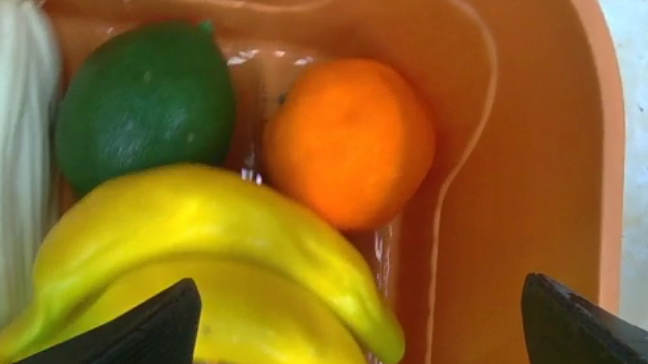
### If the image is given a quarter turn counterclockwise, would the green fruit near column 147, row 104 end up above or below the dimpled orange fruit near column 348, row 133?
below

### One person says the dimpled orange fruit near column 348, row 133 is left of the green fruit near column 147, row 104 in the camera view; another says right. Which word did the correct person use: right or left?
right

